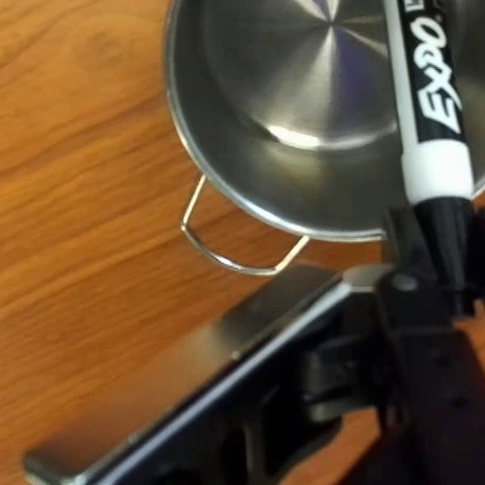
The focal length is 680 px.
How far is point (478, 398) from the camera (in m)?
0.087
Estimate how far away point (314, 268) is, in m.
0.132
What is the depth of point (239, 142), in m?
0.207
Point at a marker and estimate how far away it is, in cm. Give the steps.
Pixel: (437, 170)
Edge pixels: (395, 98), (456, 90)
Size in the image = sqrt((456 - 395)^2 + (98 - 90)^2) = 62 px
Physical size: about 1.5 cm
Distance from the camera = focal length * physical size / size in the image = 680 * 1.5 / 62 = 16.5 cm
